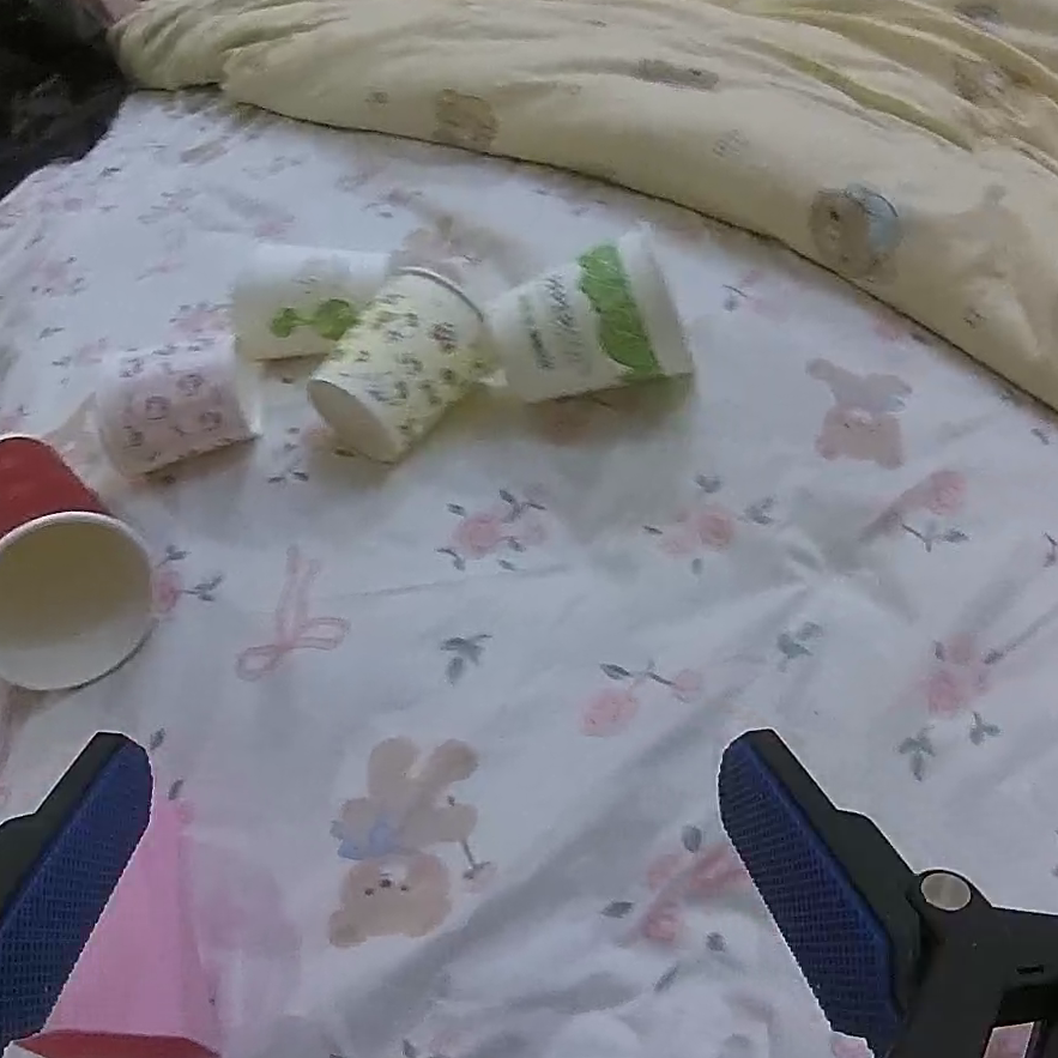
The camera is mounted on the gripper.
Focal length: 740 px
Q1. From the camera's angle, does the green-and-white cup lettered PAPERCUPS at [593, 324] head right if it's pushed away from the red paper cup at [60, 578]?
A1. Yes.

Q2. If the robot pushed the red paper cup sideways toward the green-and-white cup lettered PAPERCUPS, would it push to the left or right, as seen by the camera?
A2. Right.

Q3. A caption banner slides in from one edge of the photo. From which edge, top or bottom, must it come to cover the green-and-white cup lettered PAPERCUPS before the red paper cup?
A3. Top.

